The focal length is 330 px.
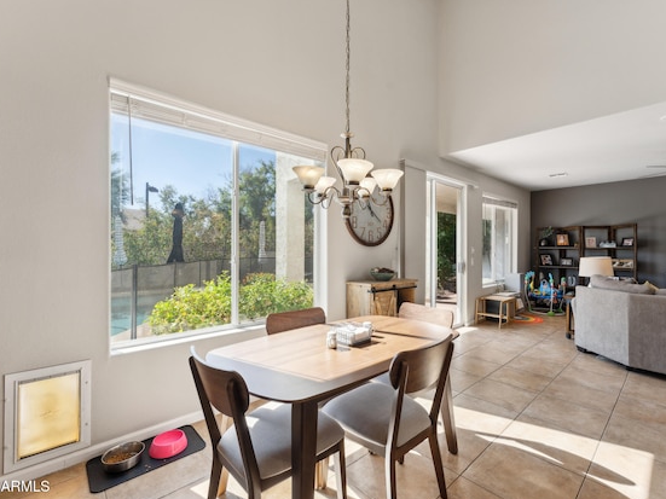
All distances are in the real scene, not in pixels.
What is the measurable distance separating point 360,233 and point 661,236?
6129 millimetres

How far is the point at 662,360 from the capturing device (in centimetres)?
302

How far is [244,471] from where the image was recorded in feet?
4.14

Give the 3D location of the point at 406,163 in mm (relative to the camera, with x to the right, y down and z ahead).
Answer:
(925, -1063, 4119)

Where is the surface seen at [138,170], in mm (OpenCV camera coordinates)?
(-1325, -536, 2364)

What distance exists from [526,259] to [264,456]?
7.49 metres

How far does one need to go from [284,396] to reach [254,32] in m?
2.85

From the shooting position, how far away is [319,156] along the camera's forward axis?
10.7 feet

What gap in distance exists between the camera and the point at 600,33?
3.37 metres

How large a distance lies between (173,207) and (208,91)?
0.89 m

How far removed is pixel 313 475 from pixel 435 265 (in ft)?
13.2

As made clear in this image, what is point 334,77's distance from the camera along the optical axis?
3.40m

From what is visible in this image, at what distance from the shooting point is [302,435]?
1218mm

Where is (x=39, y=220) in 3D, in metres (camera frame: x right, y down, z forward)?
(-1.60, -0.16, 1.91)

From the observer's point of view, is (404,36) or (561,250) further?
(561,250)

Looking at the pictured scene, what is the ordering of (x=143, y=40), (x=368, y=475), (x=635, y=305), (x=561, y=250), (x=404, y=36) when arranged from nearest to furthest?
(x=368, y=475) → (x=143, y=40) → (x=635, y=305) → (x=404, y=36) → (x=561, y=250)

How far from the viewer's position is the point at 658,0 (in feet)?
9.94

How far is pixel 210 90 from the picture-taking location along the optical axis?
254 centimetres

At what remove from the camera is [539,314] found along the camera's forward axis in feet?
20.1

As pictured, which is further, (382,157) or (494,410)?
(382,157)

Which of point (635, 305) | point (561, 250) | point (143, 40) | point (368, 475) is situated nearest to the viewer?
point (368, 475)

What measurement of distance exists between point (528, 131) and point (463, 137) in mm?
830

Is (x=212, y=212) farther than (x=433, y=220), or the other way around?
(x=433, y=220)
